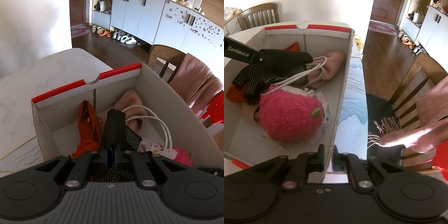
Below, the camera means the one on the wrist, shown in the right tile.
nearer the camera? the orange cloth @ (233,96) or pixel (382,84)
orange cloth @ (233,96)
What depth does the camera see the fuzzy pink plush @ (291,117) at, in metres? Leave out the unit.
0.141
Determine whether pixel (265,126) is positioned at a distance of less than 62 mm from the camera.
no
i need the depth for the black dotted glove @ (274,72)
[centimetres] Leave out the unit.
20.0
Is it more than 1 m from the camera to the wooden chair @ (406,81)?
no
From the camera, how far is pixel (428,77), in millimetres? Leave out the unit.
416
